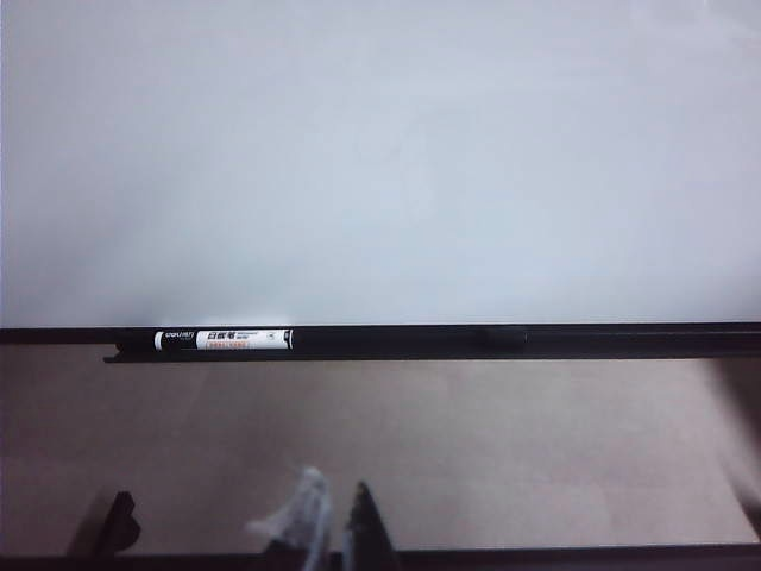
1. find the forward offset of the white label near 222,340 from the fingertips along the tool axis
(in meters) Answer in a sentence.
Moving straight along its axis, the tool tip reaches the level of the white label near 222,340 after 0.285 m.
2. Should you shift left or right to be lined up with the white label near 222,340? Answer in a sentence.
With the gripper as reference, the white label near 222,340 sits to the left.
